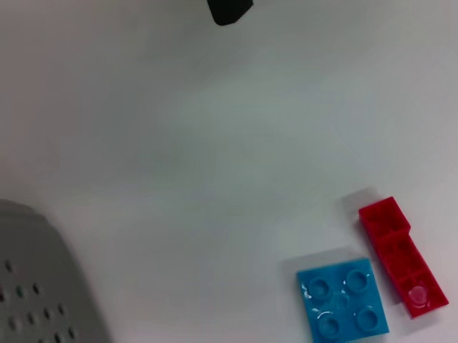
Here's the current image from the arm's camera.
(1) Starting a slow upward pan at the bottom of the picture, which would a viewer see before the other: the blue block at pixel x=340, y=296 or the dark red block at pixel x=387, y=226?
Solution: the blue block
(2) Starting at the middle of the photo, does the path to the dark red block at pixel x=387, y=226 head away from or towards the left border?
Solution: away from
